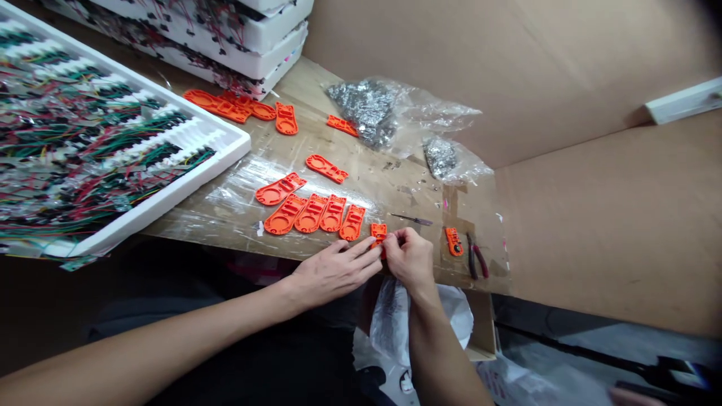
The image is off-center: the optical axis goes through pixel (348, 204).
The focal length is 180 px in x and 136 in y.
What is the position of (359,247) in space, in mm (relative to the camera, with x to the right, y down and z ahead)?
(18, 97, 304)

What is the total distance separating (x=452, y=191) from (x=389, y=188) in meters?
0.250

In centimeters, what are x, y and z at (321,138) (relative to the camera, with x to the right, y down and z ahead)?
(-5.7, -18.6, 37.8)

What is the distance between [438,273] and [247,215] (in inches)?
16.96

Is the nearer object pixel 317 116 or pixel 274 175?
pixel 274 175

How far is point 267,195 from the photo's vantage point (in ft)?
0.938

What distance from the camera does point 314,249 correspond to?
297 millimetres

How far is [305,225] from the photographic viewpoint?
0.970 ft

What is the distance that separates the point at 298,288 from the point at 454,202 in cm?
50.2

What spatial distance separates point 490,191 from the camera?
661 millimetres

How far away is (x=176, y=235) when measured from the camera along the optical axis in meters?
0.226

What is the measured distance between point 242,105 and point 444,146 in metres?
0.519

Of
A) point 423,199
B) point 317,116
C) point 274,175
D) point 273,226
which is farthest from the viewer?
point 423,199

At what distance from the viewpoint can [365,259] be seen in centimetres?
29.3

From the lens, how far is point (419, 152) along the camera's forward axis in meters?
0.526

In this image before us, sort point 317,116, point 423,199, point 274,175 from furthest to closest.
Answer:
point 423,199 → point 317,116 → point 274,175

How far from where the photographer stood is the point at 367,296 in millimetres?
656

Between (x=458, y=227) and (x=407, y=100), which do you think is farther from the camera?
(x=458, y=227)

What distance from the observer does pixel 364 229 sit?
13.89 inches

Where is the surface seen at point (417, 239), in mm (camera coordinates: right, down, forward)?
(115, 77, 298)

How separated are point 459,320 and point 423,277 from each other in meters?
0.490

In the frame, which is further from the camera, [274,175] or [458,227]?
[458,227]

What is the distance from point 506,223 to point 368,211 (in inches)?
21.85
